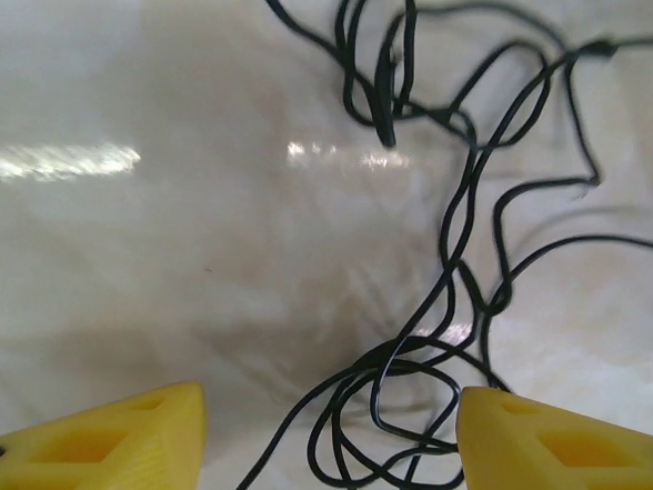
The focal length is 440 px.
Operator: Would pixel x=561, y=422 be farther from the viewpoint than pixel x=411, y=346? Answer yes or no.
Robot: No
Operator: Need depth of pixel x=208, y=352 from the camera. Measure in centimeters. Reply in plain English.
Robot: Roughly 9.5cm.
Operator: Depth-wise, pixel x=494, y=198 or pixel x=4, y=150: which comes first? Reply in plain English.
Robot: pixel x=4, y=150
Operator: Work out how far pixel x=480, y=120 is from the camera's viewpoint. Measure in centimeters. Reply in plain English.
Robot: The depth is 10.0cm.
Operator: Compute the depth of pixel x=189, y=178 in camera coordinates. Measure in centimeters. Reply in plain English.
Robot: 8.7cm.
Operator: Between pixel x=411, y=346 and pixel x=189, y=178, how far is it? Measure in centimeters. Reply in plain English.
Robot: Just about 6.4cm.
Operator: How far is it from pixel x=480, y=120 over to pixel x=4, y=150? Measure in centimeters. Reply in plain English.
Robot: Roughly 9.6cm.
